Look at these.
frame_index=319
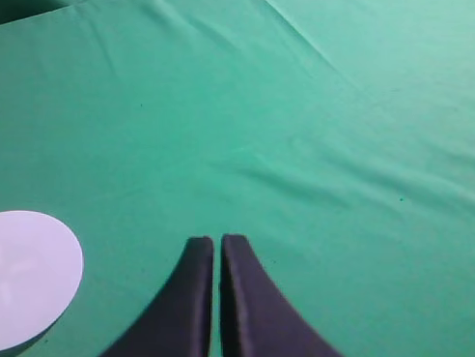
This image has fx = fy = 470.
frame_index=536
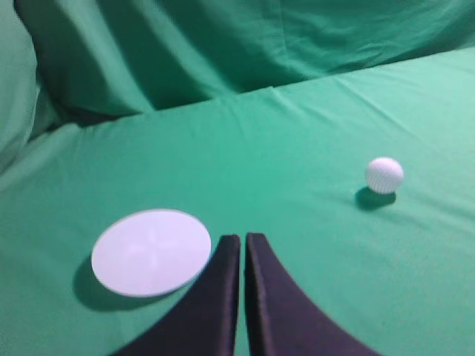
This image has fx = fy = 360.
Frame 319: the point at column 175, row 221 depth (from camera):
39.5 cm
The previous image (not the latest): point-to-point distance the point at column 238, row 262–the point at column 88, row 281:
28.8 cm
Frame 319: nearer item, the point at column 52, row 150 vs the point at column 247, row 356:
The point at column 247, row 356
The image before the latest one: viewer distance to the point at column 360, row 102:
48.2 cm
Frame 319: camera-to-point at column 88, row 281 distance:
36.1 cm
